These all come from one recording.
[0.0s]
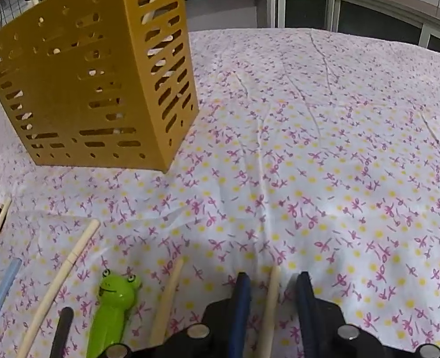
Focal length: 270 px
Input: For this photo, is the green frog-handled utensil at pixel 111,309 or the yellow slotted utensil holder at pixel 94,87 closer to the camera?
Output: The green frog-handled utensil.
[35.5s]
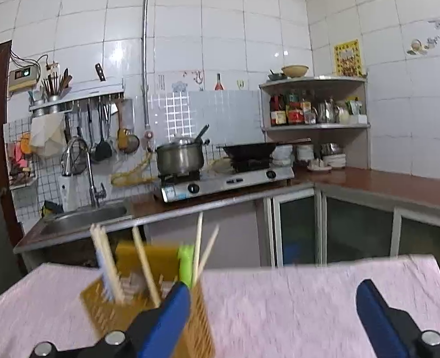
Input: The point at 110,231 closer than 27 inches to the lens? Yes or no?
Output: No.
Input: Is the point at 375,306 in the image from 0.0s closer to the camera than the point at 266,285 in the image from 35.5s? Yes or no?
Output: Yes.
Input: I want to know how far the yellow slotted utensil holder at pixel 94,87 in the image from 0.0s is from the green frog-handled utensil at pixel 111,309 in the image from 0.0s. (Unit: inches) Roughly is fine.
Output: 5 inches.
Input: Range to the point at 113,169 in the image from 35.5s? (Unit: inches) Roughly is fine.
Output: 60 inches.
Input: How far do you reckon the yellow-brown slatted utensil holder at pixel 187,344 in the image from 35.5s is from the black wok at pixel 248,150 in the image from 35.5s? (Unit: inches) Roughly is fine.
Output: 50 inches.
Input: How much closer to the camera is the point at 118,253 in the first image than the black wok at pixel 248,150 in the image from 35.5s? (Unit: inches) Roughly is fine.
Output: 52 inches.
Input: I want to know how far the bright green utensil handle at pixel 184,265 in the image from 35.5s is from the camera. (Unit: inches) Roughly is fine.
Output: 12 inches.
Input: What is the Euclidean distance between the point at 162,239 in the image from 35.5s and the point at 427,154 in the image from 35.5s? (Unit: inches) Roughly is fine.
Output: 60 inches.
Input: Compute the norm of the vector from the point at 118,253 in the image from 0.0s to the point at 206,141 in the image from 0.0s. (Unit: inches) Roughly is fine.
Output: 4 inches.
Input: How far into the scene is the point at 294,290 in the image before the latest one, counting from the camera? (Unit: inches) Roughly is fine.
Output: 4 inches.
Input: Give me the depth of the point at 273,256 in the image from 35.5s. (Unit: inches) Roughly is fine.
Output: 54 inches.
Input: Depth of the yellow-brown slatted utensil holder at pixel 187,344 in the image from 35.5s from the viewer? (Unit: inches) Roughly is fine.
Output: 10 inches.
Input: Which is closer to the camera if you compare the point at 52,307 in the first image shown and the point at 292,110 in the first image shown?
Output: The point at 52,307 in the first image shown.
